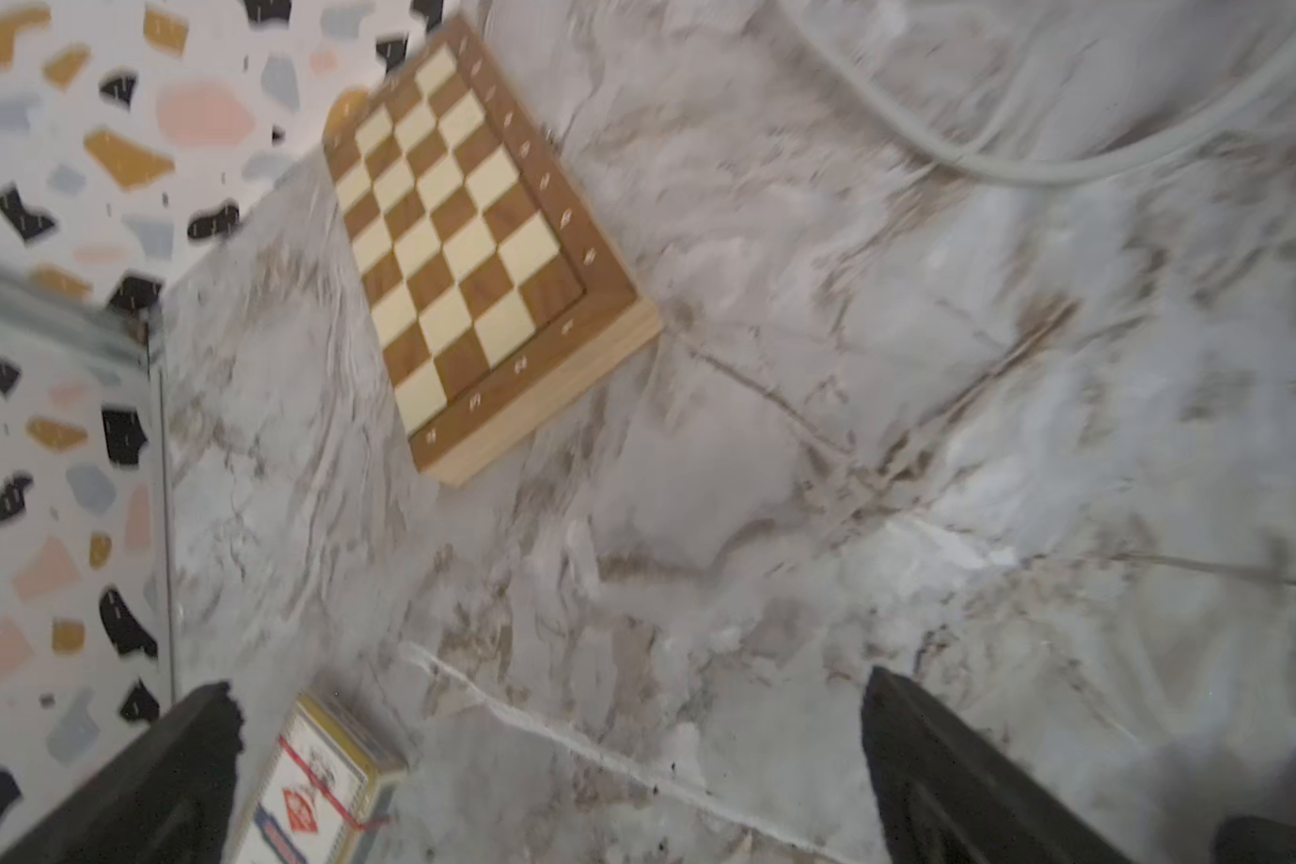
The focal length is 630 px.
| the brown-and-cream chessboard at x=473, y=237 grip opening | 112 mm. |
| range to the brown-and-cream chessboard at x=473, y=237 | 296 mm. |
